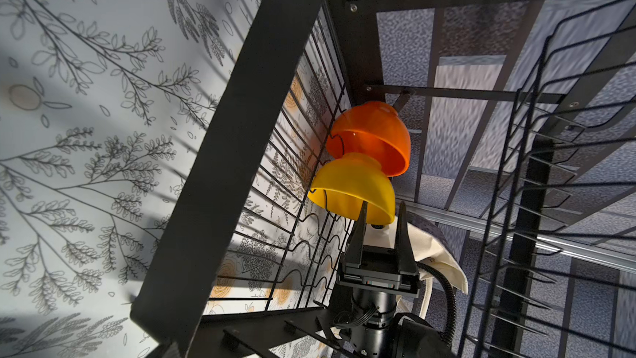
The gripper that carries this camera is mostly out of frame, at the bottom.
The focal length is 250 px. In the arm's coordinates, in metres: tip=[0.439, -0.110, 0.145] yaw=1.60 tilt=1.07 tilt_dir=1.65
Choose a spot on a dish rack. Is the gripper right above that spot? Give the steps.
Dish rack: at (242, 150)
Spot straight below the gripper: (190, 293)
Gap right in the image ≈ 0.047 m
Gap up in the image ≈ 0.058 m
Image right, in the arm's axes = (cos(yaw), sin(yaw)) = (cos(1.60), sin(1.60)) = (-0.029, 1.000)
Image up, in the arm's axes = (-sin(yaw), cos(yaw)) = (-1.000, -0.029)
Move = gap right * image right + gap up * image up = 0.047 * (-0.029, 1.000) + 0.058 * (-1.000, -0.029) = (-0.059, 0.045) m
Goal = tip + move = (0.439, -0.110) + (-0.059, 0.045) = (0.380, -0.065) m
Length of the move = sqrt((-0.059)^2 + 0.045^2) = 0.074 m
Lined up (within 0.02 m)? 0.074 >= 0.02, so no
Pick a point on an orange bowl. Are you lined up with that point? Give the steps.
Orange bowl: at (369, 131)
Spot straight below the gripper: (190, 293)
Gap right in the image ≈ 0.218 m
Gap up in the image ≈ 0.048 m
Image right, in the arm's axes = (cos(yaw), sin(yaw)) = (cos(1.60), sin(1.60)) = (-0.029, 1.000)
Image up, in the arm's axes = (-sin(yaw), cos(yaw)) = (-1.000, -0.029)
Move = gap right * image right + gap up * image up = 0.218 * (-0.029, 1.000) + 0.048 * (-1.000, -0.029) = (-0.054, 0.217) m
Goal = tip + move = (0.439, -0.110) + (-0.054, 0.217) = (0.385, 0.107) m
Length of the move = sqrt((-0.054)^2 + 0.217^2) = 0.224 m
Lined up (within 0.02 m)? 0.224 >= 0.02, so no
